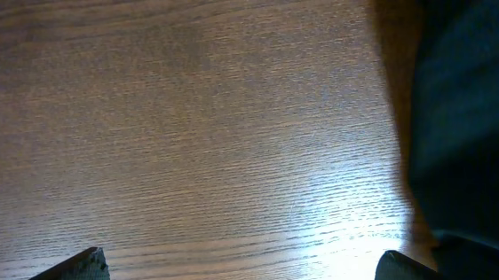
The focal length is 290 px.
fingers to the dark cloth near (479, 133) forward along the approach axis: 7.5 cm
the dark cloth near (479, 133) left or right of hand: Right
